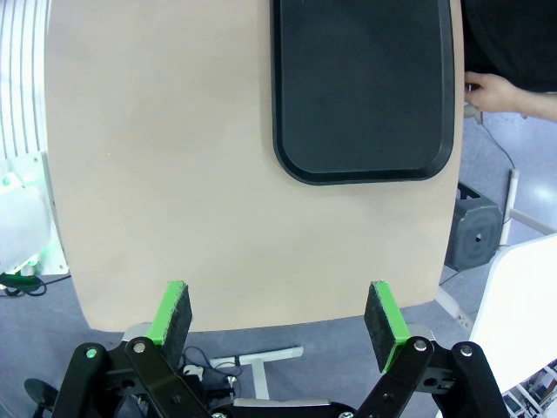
Q: please estimate depth for the point at <327, 232>
In millimeters, please. No need to be exact.
A: 436 millimeters
Q: please estimate depth for the point at <246, 197>
In millimeters, please. No need to be exact.
A: 402 millimeters
Q: please estimate depth for the point at <194, 320>
In millimeters, please. No need to be exact.
A: 450 millimeters
